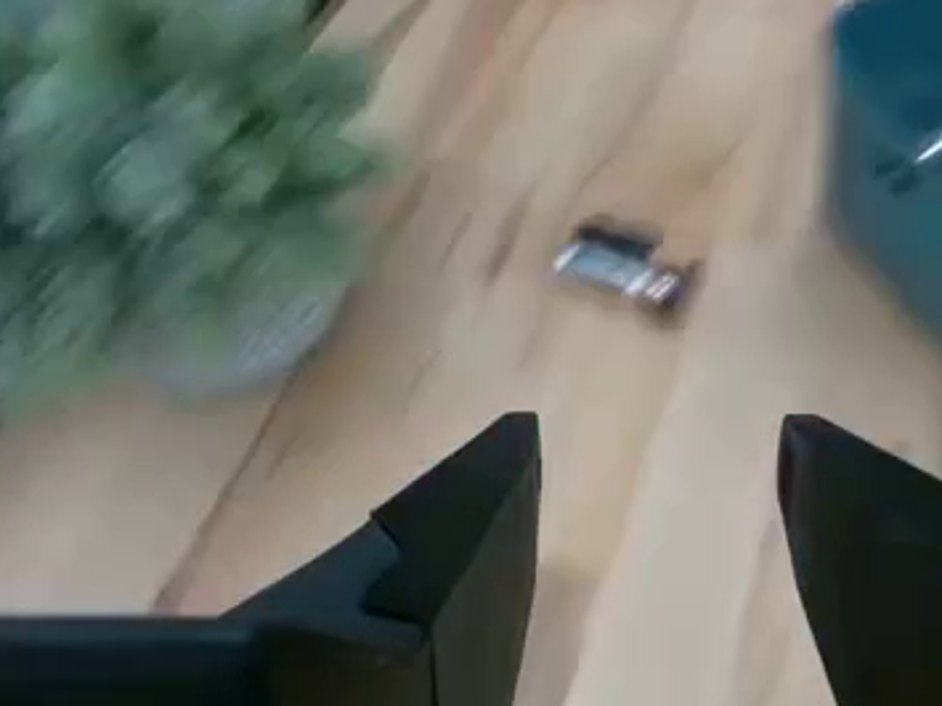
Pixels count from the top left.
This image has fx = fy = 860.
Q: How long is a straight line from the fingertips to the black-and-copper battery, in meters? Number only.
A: 0.218
